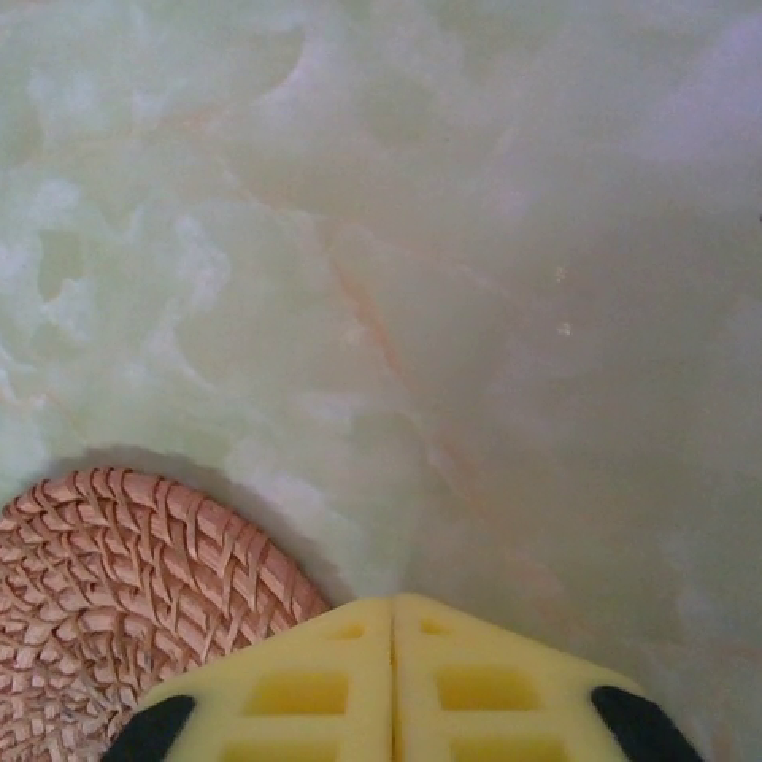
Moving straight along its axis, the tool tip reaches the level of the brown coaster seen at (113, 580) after 1.7 cm.
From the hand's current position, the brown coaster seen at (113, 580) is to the left.
